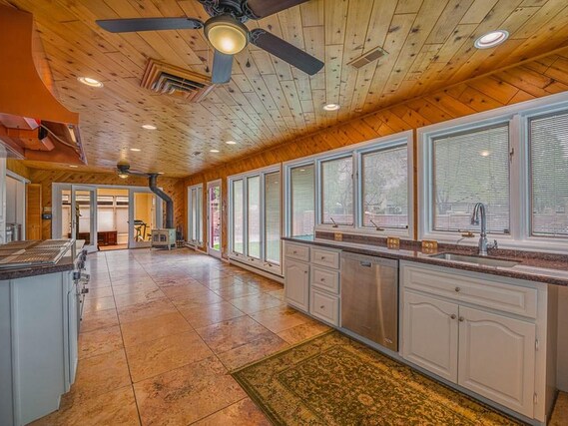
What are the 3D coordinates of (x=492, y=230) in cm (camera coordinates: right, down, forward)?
(185, 16, 224)

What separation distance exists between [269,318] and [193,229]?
6590 mm

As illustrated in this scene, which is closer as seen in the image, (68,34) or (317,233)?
(68,34)

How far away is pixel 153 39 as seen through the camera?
1.81 metres

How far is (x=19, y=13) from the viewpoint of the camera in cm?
161

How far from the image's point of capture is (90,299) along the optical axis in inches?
155

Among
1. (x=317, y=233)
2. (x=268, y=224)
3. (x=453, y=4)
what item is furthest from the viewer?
(x=268, y=224)

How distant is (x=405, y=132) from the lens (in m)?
2.73

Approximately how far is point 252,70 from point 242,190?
3.99m

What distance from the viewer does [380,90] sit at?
8.26 ft

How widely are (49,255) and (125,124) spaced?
7.40ft

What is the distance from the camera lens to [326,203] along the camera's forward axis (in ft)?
12.9

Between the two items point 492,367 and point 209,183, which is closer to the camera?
point 492,367

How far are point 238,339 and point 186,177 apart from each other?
304 inches

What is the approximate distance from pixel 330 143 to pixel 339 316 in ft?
7.49

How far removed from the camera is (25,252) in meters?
2.18

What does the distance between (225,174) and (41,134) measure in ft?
13.0

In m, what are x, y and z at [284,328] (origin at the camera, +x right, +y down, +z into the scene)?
(0.01, 1.29, 2.92)

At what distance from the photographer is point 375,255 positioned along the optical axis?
2.36 metres

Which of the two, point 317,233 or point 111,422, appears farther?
point 317,233

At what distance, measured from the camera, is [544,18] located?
1.53 metres

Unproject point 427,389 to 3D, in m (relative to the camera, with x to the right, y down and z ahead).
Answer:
(1.06, 1.30, 1.88)

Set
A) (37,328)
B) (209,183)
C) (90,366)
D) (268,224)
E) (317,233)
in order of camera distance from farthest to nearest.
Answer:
1. (209,183)
2. (268,224)
3. (317,233)
4. (90,366)
5. (37,328)
